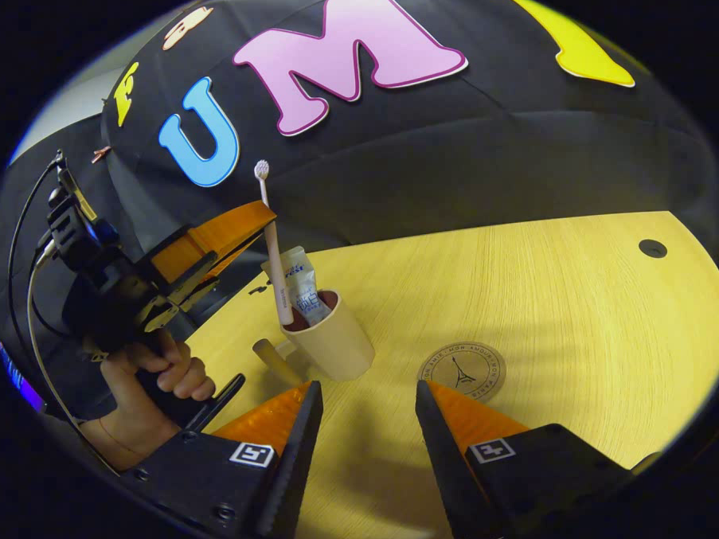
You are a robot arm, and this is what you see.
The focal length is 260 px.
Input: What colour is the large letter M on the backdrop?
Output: The letter M is pink.
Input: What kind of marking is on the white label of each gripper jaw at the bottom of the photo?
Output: A black-and-white square tag pattern
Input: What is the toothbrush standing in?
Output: A mug-like cup
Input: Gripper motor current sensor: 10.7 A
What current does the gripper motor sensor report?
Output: 10.7 A
Input: How far off is the round coaster seen at <462, 370> from whoever took this picture?
Output: ~21.8 centimeters
